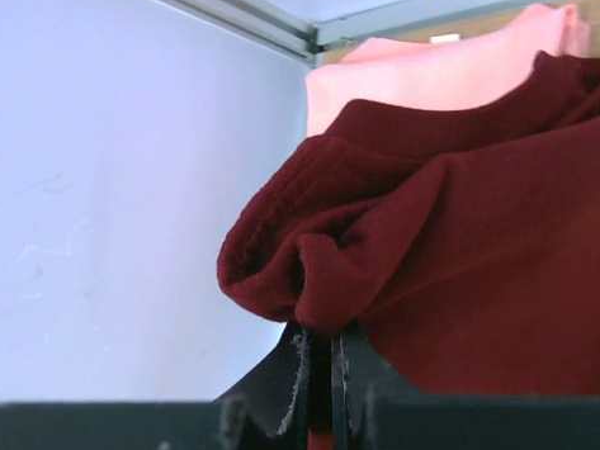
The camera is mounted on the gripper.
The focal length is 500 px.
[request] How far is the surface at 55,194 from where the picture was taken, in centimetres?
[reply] ~40.0 cm
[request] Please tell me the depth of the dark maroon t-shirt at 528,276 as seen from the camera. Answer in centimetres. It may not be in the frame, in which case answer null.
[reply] ~18.1 cm
